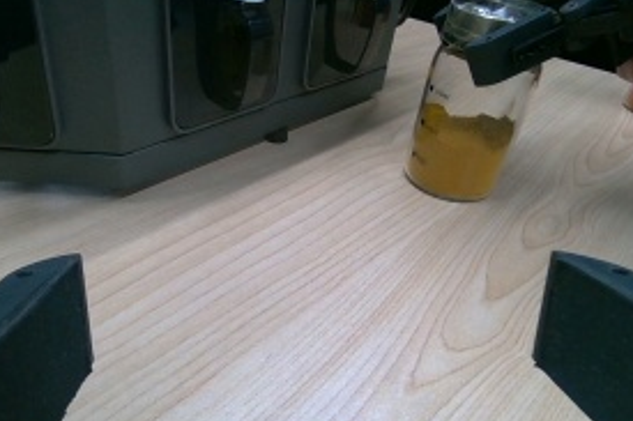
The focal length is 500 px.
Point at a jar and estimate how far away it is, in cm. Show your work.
Position in the image: (468, 118)
Endpoints: (427, 88), (521, 120)
Apparent size = √((521 − 427)² + (120 − 88)²) = 99 px
True size ≈ 5.7 cm
Depth = focal length × true size ÷ apparent size = 500 × 5.7 ÷ 99 = 28.8 cm
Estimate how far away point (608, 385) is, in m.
0.081
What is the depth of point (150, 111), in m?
0.276
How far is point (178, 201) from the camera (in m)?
0.279
